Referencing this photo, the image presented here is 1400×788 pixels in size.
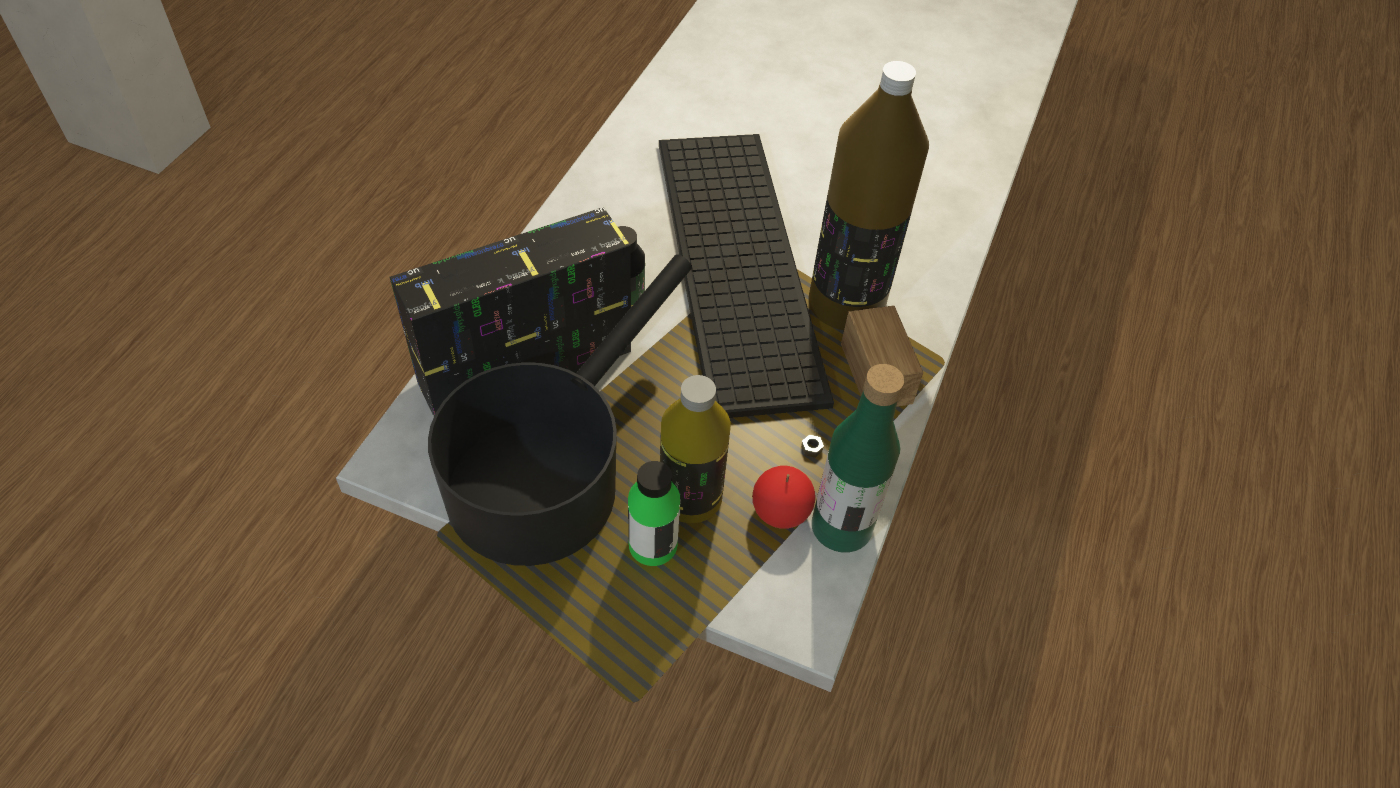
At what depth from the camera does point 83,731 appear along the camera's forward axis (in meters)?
1.637

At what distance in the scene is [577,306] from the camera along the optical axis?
1.065 m

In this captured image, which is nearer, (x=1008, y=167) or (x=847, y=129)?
(x=847, y=129)

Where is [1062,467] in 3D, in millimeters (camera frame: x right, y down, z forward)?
(681, 138, 2018)

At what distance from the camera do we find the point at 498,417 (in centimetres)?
107.5

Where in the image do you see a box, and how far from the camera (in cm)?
[515, 302], 101.7 cm

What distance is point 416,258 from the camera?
2269 mm

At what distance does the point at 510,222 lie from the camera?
2.348 m

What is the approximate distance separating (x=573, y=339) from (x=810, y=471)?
0.276 m

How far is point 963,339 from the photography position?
2.202 metres

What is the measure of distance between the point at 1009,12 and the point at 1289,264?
1.188 meters

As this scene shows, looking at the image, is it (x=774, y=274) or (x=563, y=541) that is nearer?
(x=563, y=541)

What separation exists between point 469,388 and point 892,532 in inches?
42.87

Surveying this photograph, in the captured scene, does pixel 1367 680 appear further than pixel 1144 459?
No

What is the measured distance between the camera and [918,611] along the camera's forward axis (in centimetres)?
182.4

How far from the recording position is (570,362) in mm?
1126

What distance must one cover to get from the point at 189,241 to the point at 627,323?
1.604 metres

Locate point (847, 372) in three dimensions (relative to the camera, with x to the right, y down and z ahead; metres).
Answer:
(0.159, -0.023, 1.161)
